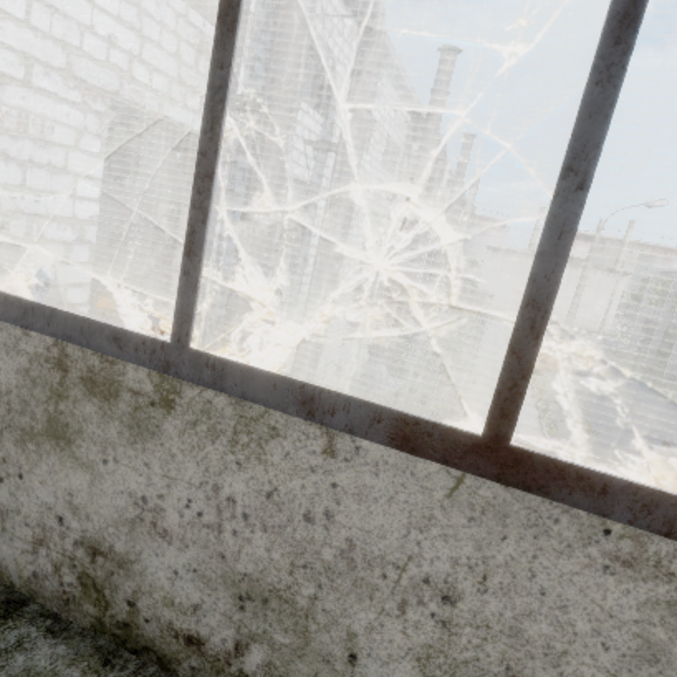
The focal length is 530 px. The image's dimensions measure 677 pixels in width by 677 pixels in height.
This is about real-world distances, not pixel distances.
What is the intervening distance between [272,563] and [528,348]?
2.42 ft

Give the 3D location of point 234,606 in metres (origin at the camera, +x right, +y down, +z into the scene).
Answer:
(-0.26, 0.66, 1.26)

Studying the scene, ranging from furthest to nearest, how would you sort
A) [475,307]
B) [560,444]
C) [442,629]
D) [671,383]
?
1. [475,307]
2. [671,383]
3. [560,444]
4. [442,629]

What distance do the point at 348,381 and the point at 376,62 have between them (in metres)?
13.7

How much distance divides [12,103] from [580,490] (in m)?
5.77

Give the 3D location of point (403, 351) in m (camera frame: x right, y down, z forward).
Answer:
(3.52, 0.80, 30.76)

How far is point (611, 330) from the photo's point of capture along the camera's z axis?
72.9 meters

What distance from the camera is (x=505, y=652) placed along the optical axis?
108 centimetres

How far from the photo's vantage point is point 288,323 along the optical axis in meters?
13.8

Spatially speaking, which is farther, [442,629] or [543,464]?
[442,629]

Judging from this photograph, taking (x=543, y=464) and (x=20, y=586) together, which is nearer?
(x=543, y=464)

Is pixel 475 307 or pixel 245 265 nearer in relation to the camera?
pixel 245 265

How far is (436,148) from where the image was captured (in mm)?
22200

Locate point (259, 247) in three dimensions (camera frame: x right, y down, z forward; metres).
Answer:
(-1.26, -1.40, 8.13)

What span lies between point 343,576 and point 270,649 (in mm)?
291

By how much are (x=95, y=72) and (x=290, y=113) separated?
2.95 m

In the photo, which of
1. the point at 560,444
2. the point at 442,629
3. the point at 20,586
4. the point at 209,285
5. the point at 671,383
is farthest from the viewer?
the point at 671,383

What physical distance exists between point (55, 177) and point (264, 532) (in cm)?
562

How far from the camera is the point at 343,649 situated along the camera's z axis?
1186 mm

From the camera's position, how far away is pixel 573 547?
3.36 feet

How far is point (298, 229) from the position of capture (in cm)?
1320

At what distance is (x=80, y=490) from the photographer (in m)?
1.35

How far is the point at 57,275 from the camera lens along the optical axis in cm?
582
